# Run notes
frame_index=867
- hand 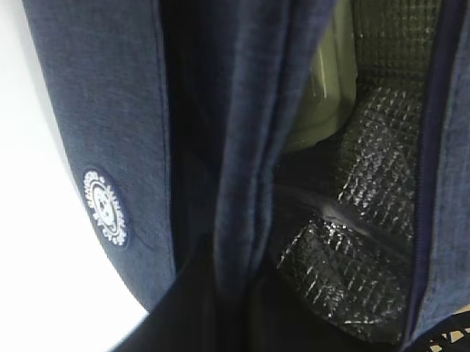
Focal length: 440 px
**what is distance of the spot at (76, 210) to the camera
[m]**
about 0.256m

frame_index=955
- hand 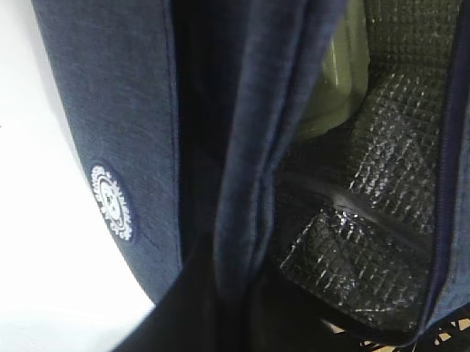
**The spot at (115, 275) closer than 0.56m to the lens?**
yes

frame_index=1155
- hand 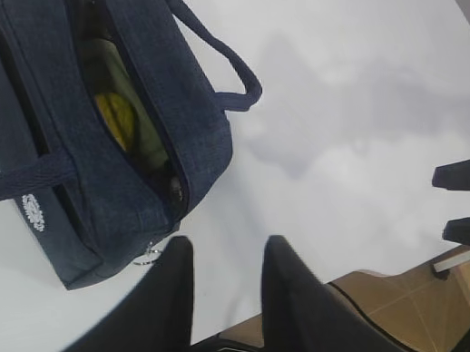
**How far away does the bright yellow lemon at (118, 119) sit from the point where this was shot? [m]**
about 0.355m

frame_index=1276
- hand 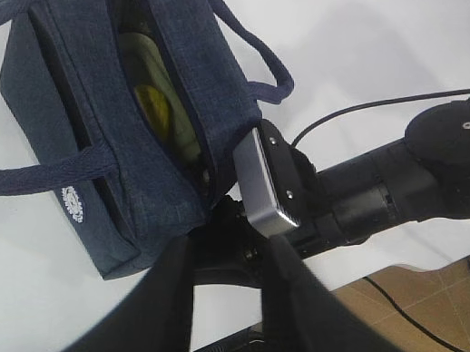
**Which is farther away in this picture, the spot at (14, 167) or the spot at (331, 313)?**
the spot at (14, 167)

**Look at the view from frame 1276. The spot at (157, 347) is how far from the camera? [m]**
about 0.070m

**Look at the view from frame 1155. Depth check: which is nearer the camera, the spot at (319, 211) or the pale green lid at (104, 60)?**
the pale green lid at (104, 60)

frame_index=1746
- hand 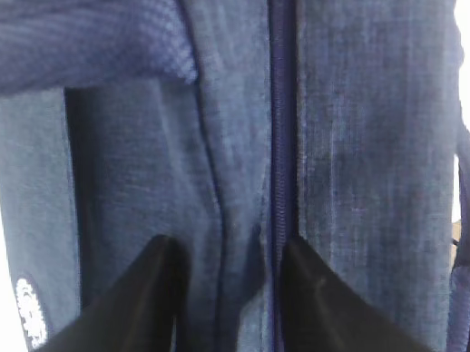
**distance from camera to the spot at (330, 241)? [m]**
about 0.120m

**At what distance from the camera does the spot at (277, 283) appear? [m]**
about 0.116m

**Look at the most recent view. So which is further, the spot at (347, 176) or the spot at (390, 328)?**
the spot at (347, 176)

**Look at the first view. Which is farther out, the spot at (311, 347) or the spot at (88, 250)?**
the spot at (88, 250)

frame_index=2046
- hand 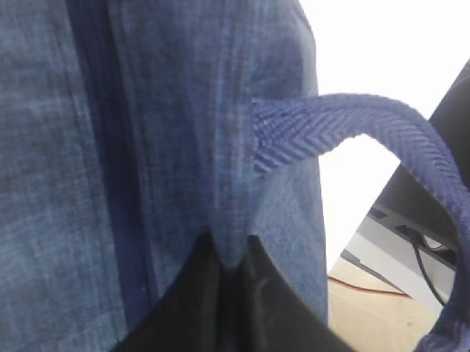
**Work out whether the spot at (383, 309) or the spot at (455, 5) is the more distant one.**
the spot at (383, 309)

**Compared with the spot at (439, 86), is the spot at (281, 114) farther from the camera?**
no

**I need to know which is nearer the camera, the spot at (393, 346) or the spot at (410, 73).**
the spot at (410, 73)

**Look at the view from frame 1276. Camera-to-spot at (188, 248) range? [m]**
about 0.109m

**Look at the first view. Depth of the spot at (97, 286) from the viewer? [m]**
about 0.280m

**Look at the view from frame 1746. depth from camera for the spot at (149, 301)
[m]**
about 0.086m

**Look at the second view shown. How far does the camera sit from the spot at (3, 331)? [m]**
about 0.261m

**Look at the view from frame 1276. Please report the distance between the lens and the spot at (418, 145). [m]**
about 0.291m

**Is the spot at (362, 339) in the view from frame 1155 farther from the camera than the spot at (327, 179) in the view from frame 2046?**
no

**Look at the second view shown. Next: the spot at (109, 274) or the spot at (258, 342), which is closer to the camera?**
the spot at (258, 342)

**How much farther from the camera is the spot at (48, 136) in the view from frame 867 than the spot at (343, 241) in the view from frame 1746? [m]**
0.114m

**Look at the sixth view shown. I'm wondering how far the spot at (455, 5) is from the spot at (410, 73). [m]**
about 0.050m

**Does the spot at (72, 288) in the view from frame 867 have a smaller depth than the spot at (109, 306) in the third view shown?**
yes

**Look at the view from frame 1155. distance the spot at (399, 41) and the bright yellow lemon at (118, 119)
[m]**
about 0.515m

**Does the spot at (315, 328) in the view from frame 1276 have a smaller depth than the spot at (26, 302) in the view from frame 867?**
yes

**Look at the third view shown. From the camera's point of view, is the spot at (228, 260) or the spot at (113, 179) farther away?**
the spot at (228, 260)

